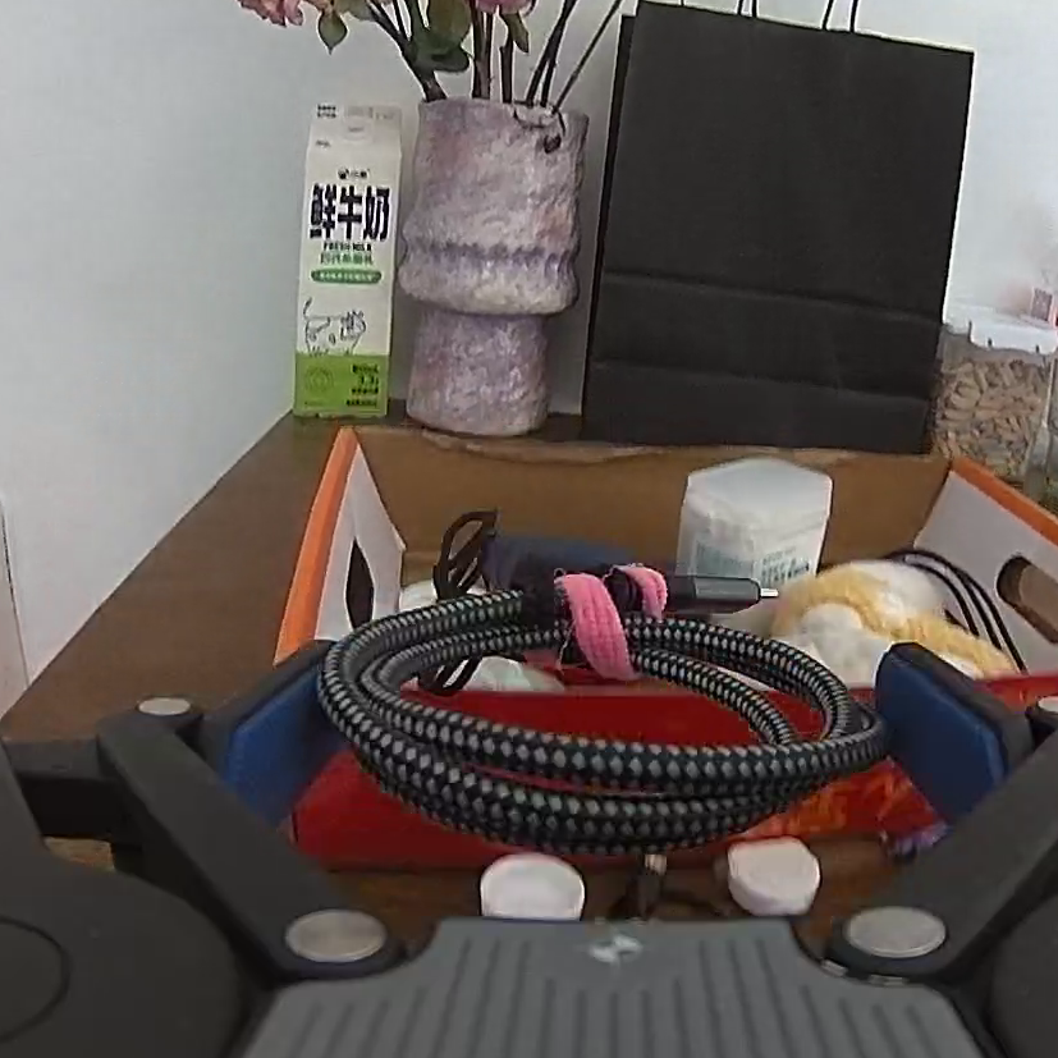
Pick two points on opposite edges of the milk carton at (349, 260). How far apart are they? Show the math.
True size ≈ 7.2 cm
Endpoints: (300, 258), (395, 263)
Size in the image = √((395 − 300)² + (263 − 258)²) = 95 px
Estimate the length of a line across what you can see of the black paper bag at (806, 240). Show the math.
True size ≈ 25.9 cm
Endpoints: (600, 218), (949, 256)
Size in the image = √((949 − 600)² + (256 − 218)²) = 351 px
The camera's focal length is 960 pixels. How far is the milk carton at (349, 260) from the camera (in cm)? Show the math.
Distance = focal length × true size ÷ size in the image = 960 × 7.2 ÷ 95 = 72.8 cm
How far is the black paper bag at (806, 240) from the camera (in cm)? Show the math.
Distance = focal length × true size ÷ size in the image = 960 × 25.9 ÷ 351 = 70.8 cm
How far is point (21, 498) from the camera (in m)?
0.826
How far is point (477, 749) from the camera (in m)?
0.108
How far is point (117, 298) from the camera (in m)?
0.779
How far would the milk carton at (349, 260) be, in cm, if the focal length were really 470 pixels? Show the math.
Distance = focal length × true size ÷ size in the image = 470 × 7.2 ÷ 95 = 35.6 cm
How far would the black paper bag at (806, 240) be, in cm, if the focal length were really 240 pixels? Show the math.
Distance = focal length × true size ÷ size in the image = 240 × 25.9 ÷ 351 = 17.7 cm
